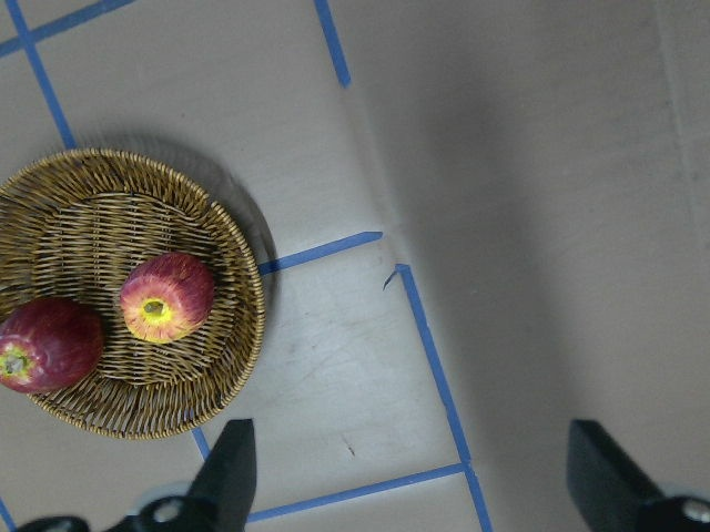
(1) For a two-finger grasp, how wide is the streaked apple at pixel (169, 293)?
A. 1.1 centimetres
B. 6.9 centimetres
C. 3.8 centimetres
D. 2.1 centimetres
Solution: B
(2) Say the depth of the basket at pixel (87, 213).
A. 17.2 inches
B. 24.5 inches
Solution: A
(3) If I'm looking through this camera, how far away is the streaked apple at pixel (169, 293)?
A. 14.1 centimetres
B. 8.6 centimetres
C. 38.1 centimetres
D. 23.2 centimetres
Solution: C
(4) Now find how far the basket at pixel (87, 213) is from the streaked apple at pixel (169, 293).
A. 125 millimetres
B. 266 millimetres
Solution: A
